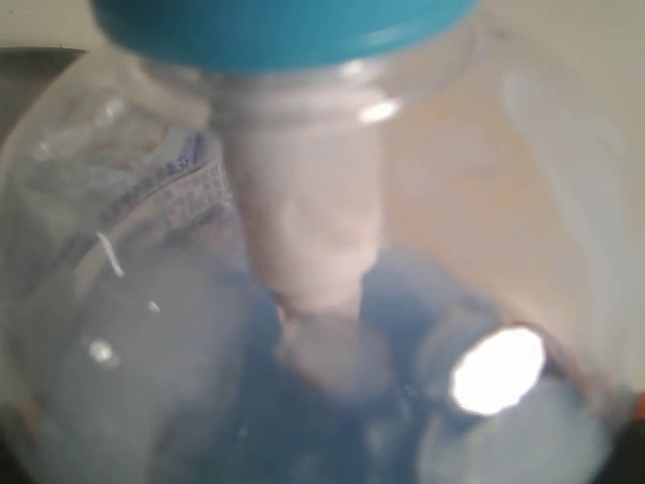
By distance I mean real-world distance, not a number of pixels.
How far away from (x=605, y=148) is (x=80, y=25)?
1.291 feet

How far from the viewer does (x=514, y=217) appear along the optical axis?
0.33 meters

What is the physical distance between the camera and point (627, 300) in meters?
0.31

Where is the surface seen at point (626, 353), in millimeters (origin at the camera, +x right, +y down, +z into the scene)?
(173, 74, 283)

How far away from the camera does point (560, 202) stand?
1.143 feet

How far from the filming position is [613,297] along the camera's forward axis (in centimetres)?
30.6

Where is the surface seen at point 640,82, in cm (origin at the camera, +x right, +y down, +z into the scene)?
(21.6, -9.5, 33.9)

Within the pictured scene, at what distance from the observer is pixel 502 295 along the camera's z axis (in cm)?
28.7

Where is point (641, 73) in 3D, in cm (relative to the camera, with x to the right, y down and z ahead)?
(21.4, -10.0, 33.5)

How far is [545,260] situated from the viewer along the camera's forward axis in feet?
1.02

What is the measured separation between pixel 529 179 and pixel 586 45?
0.323 feet

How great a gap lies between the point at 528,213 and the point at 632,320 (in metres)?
0.09

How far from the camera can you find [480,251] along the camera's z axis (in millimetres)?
302

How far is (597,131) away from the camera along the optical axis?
1.232 ft

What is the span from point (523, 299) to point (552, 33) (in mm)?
196

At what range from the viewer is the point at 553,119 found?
1.282 feet
